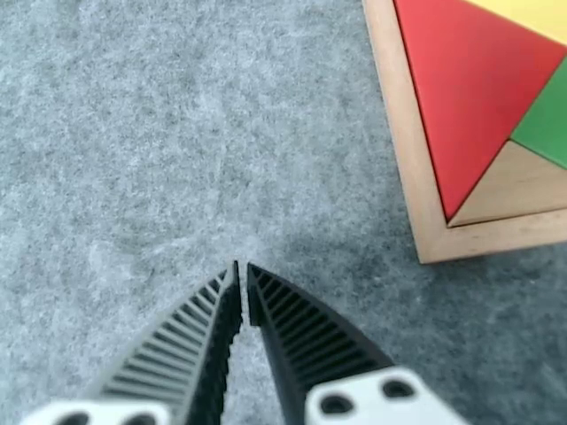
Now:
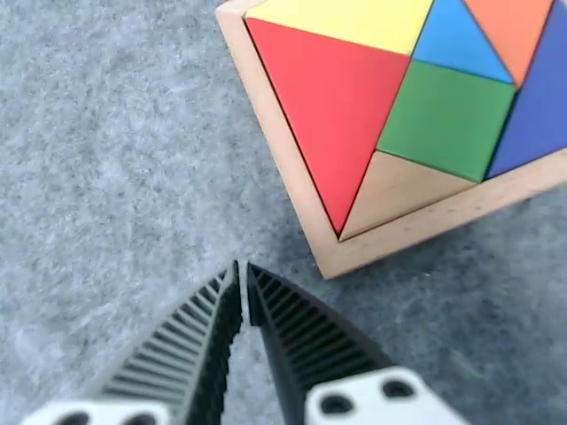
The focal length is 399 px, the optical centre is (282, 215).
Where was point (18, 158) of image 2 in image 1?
[114, 73]
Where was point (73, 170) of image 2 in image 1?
[170, 96]
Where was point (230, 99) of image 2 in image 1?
[351, 56]
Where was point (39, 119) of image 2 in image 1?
[142, 38]
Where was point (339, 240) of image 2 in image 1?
[448, 225]
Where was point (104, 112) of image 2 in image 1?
[212, 44]
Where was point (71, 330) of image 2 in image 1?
[140, 256]
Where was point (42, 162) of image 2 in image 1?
[138, 82]
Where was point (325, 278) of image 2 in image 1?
[421, 261]
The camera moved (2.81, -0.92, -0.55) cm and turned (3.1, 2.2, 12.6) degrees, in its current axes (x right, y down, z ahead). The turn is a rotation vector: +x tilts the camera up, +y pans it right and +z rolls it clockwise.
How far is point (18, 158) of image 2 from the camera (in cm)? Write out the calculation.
In image 1: (114, 73)
Lens distortion: small
With the camera's turn undone = (114, 73) rotated by (-3.1, -2.2, -12.6) degrees = (74, 136)
Parallax in x = 74 - 18 = 56 px
Pixels from centre = 74 - 282 = -208 px
Depth = (focal length * move right - pixels from centre * move ahead) / parallax = (399 * 2.81 - (-208) * (-0.55)) / 56 = (1121.19 - 114.4) / 56 = 1006.79 / 56 = 18.0 cm
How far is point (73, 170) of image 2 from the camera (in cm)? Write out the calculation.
In image 1: (170, 96)
Lens distortion: small
With the camera's turn undone = (170, 96) rotated by (-3.1, -2.2, -12.6) degrees = (134, 146)
Parallax in x = 134 - 73 = 61 px
Pixels from centre = 134 - 282 = -148 px
Depth = (focal length * move right - pixels from centre * move ahead) / parallax = (399 * 2.81 - (-148) * (-0.55)) / 61 = (1121.19 - 81.4) / 61 = 1039.79 / 61 = 17.0 cm
